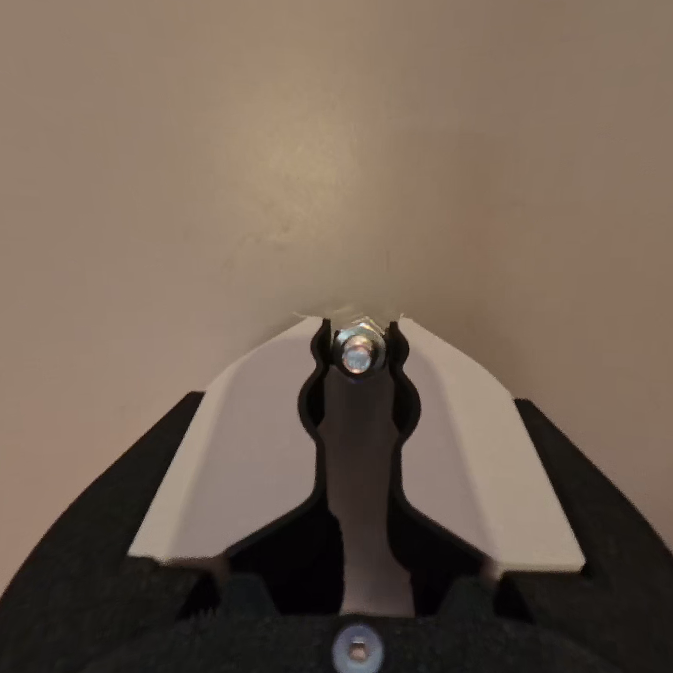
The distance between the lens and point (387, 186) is 150 millimeters.
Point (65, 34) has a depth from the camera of 142 millimeters.
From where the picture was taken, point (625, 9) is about 147 millimeters away.
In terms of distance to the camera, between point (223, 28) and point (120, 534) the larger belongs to point (223, 28).
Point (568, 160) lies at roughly 151 millimeters from the camera.
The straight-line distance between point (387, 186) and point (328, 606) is 160 millimeters.
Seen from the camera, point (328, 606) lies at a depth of 165 millimeters.
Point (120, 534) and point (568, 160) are 171 millimeters apart.
